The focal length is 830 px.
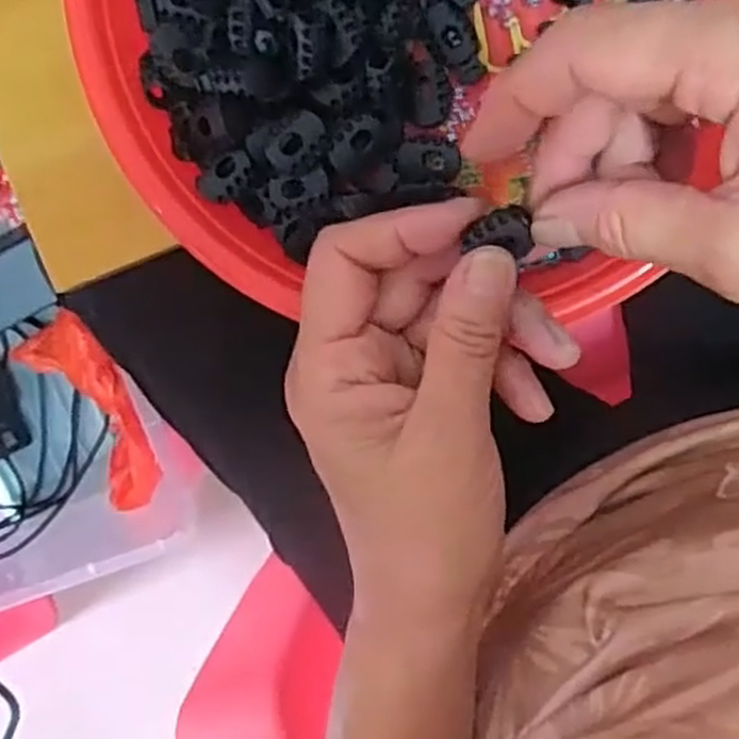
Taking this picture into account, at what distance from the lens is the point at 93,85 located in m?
0.283

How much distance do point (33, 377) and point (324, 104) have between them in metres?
0.466

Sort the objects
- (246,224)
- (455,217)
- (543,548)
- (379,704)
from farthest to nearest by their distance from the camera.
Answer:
(543,548) → (246,224) → (379,704) → (455,217)

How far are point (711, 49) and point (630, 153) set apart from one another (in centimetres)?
5.8

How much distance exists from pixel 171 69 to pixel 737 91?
0.623 feet

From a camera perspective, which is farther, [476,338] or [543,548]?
[543,548]

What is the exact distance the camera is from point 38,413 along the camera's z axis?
667 millimetres

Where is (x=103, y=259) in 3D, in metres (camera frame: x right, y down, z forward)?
(-0.101, -0.043, 0.327)

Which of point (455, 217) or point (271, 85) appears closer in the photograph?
point (455, 217)

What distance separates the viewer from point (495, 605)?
34.1 cm

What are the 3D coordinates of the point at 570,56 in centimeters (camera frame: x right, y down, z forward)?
(4.6, -7.2, 18.3)

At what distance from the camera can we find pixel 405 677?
0.256m

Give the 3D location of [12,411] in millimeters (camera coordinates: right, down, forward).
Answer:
(-272, 30, 668)

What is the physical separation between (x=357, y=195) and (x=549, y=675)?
0.571 feet

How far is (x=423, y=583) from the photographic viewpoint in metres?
0.242

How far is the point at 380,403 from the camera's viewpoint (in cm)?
24.1

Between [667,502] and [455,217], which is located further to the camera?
[667,502]

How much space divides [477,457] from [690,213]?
0.285 feet

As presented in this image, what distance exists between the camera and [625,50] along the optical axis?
174mm

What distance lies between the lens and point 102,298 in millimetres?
377

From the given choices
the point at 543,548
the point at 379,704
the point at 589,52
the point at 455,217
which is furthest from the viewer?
the point at 543,548

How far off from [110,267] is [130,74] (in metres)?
0.076

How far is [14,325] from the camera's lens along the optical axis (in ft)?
2.058
